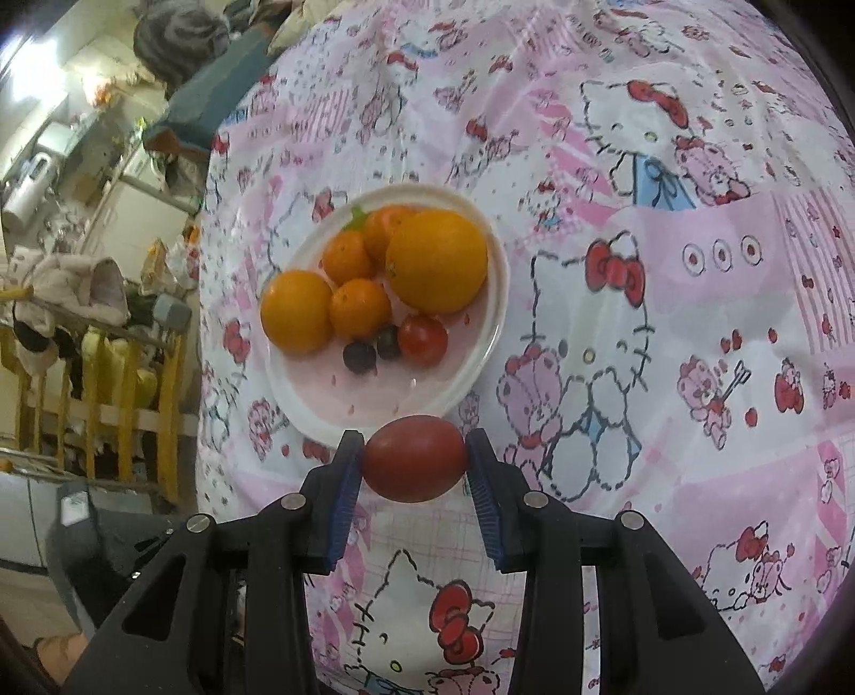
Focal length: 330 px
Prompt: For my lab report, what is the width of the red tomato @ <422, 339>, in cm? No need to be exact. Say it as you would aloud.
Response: three centimetres

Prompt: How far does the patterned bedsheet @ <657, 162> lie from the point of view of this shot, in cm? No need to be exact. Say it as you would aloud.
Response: thirteen centimetres

